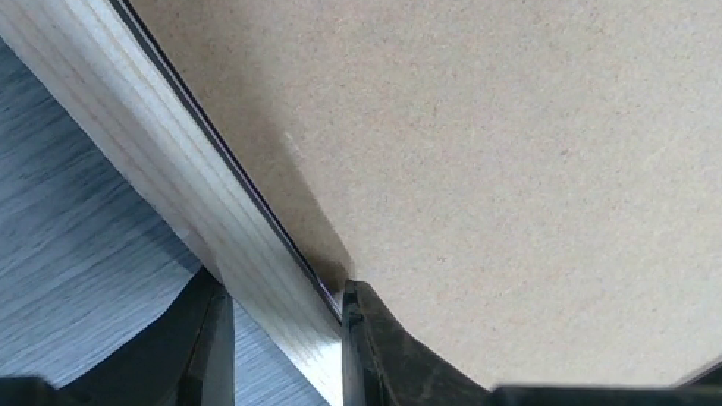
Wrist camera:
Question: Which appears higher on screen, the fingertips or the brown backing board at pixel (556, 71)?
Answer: the brown backing board at pixel (556, 71)

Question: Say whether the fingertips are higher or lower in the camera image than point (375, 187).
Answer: lower

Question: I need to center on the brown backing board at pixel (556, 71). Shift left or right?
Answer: right

